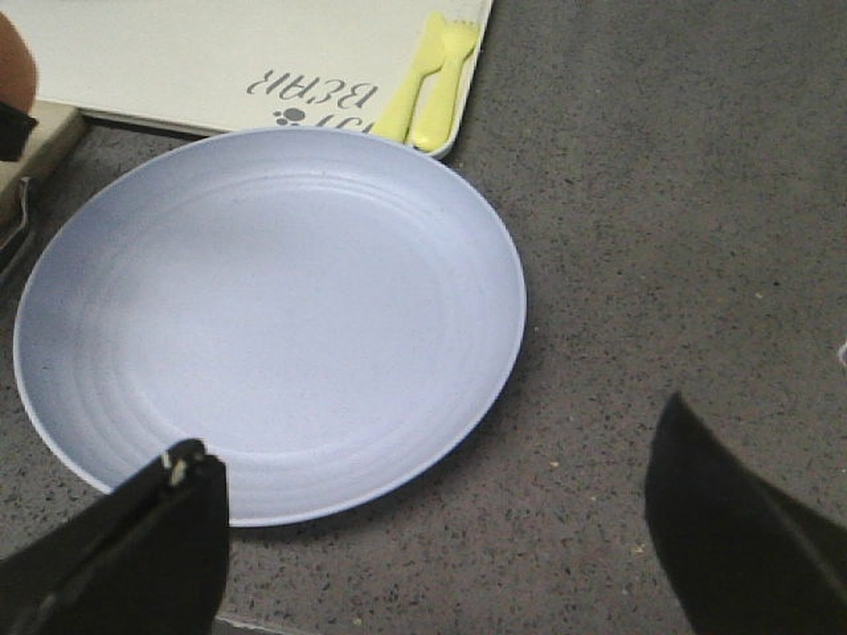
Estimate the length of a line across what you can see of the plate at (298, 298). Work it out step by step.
True span ~ 21.9 cm
Edge pixels: (37, 263), (503, 382)
Apparent span = sqrt((503 - 37)**2 + (382 - 263)**2) = 481 px
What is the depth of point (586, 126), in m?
0.427
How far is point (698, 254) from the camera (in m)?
0.361
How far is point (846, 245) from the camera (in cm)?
36.9
